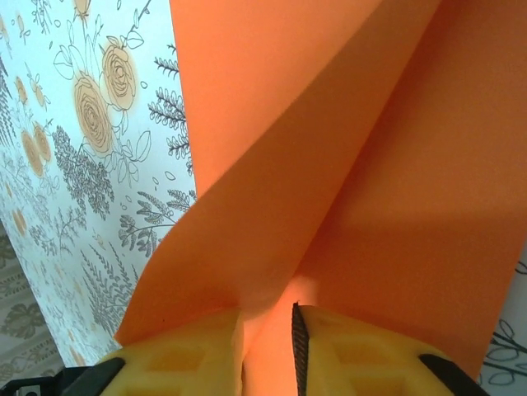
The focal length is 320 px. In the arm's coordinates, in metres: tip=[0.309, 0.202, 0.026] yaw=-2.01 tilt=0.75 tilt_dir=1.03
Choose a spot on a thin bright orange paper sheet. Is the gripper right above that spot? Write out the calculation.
Thin bright orange paper sheet: pixel (357, 128)
Spot straight below the gripper: (295, 299)
Error right in the picture ≈ 0.016 m
Error up in the picture ≈ 0.055 m
Picture right, in the arm's axes = (cos(yaw), sin(yaw)) = (cos(-2.01), sin(-2.01)) = (-0.425, -0.905)
Picture up, in the arm's axes = (-sin(yaw), cos(yaw)) = (0.905, -0.425)
Move = error right × picture right + error up × picture up = 0.016 × (-0.425, -0.905) + 0.055 × (0.905, -0.425) = (0.043, -0.038) m
Target = tip + move = (0.309, 0.202) + (0.043, -0.038) = (0.352, 0.164) m
Length of the move = √(0.043² + (-0.038)²) = 0.057 m
Lined up (within 0.02 m)? 0.057 ≥ 0.02, so no
